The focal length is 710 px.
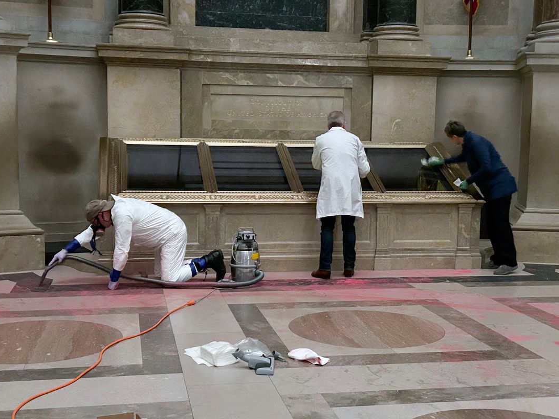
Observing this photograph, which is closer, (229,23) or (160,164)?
(160,164)

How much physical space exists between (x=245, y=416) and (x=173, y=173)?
15.5 feet

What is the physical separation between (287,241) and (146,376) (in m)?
3.91

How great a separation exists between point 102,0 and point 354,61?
3593 mm

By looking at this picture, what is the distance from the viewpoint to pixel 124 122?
9430 mm

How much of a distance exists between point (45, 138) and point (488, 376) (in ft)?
22.8

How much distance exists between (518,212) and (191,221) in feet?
15.3

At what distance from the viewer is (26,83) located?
9436mm

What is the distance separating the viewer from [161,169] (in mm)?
8271

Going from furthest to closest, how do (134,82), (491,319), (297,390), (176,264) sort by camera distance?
1. (134,82)
2. (176,264)
3. (491,319)
4. (297,390)

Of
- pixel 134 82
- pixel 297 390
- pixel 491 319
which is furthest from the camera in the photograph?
pixel 134 82

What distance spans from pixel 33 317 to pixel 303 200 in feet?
10.9

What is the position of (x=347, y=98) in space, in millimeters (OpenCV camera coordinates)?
(975, -1598, 10277)

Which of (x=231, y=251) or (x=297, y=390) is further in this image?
(x=231, y=251)

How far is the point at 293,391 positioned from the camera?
4.35 meters

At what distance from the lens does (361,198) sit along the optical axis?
7.96 metres

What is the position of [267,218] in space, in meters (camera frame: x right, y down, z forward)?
(-0.14, 0.10, 8.20)

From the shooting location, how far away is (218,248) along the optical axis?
26.4 feet

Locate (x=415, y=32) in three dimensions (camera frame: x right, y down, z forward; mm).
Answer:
(1978, -2578, 10383)

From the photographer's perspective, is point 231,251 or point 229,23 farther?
point 229,23

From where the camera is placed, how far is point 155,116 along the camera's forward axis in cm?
951

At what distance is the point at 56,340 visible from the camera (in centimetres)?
536

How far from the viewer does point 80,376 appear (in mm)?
4513
